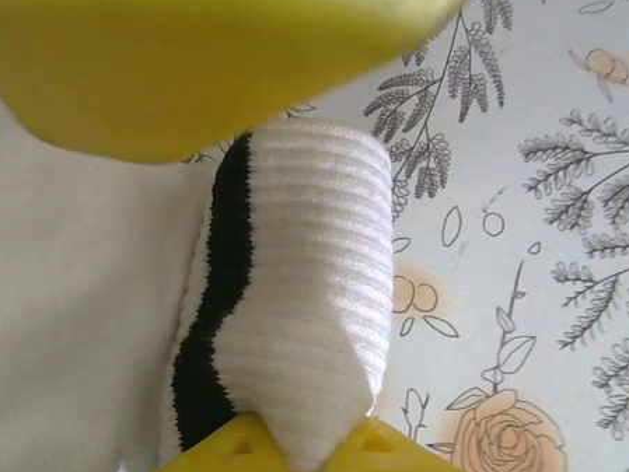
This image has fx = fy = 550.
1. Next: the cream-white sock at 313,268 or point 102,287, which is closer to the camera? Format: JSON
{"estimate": "cream-white sock at 313,268"}
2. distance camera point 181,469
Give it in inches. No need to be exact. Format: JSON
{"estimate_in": 3}
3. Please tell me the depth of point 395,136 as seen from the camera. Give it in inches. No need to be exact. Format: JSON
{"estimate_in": 6}
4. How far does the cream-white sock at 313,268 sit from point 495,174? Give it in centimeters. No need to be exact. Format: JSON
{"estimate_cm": 7}
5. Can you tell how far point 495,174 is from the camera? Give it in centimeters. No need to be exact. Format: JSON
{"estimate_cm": 14}
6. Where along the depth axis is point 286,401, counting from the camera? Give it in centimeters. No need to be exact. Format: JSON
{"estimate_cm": 8}
